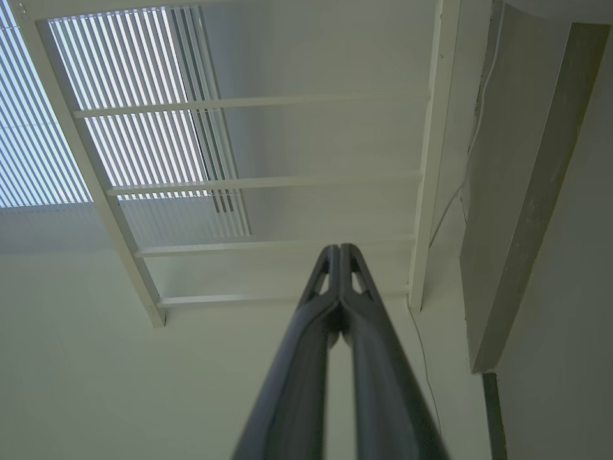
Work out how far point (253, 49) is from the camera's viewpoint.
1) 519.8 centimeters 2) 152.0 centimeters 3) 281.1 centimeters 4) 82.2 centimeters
4
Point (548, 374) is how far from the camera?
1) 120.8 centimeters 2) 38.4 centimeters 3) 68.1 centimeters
3
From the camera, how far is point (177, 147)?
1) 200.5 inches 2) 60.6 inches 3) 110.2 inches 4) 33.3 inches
4
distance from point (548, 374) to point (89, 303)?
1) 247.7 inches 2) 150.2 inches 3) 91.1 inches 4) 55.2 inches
4
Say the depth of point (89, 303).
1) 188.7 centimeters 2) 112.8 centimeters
2
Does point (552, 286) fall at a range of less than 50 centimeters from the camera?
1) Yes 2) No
2
